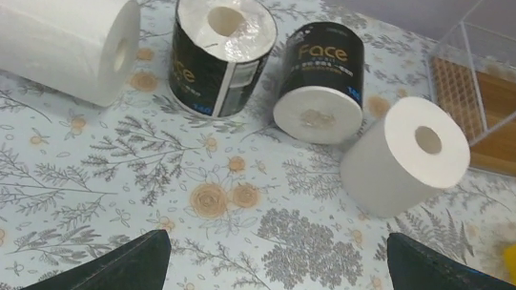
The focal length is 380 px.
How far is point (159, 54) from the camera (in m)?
0.449
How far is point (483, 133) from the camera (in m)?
0.473
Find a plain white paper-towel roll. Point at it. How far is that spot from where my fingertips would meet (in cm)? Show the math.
Where the fingertips would meet: at (277, 241), depth ~ 14.9 cm
Plain white paper-towel roll: at (412, 156), depth ~ 38.5 cm
Ahead = object depth - fingertip depth = 38.5 - 14.9 = 23.6 cm
Right of the fingertips ~ 13.7 cm
Down from the fingertips ~ -5.9 cm
Distance = sqrt(ahead**2 + right**2 + down**2) = sqrt(23.6**2 + 13.7**2 + (-5.9)**2) = 27.9 cm
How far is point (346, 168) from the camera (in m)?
0.455
